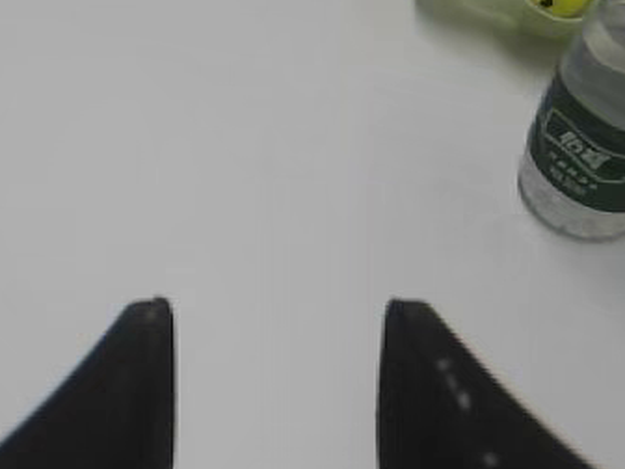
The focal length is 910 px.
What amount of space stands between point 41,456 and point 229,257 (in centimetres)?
33.9

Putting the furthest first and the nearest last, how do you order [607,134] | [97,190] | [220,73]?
[220,73], [97,190], [607,134]

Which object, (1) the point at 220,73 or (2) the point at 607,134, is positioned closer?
(2) the point at 607,134

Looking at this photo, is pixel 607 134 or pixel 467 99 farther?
pixel 467 99

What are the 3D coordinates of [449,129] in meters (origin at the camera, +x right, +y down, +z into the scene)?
(0.072, -0.055, 0.483)

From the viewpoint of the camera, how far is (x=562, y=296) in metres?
0.430

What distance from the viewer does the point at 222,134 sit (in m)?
0.464

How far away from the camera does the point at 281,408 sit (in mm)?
381

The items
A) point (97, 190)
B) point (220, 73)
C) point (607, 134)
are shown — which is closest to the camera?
point (607, 134)

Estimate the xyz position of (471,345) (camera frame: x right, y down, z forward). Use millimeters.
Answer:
(68, 47, 410)

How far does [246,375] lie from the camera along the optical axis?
388 mm

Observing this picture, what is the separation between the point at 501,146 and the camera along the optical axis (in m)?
0.480

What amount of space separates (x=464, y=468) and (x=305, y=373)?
1.020ft

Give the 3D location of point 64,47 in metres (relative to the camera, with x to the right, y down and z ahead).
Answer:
(-0.137, -0.102, 0.490)

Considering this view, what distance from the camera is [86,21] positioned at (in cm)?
50.3

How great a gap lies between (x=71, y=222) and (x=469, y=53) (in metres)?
0.244

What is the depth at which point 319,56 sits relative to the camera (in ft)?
1.658

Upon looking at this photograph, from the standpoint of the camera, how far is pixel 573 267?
440mm

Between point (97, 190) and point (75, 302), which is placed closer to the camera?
point (75, 302)

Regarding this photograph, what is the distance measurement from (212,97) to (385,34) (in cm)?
11.3

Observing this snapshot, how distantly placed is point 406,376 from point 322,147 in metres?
0.368

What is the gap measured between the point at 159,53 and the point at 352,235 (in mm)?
155

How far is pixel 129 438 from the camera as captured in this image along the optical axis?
0.296 ft
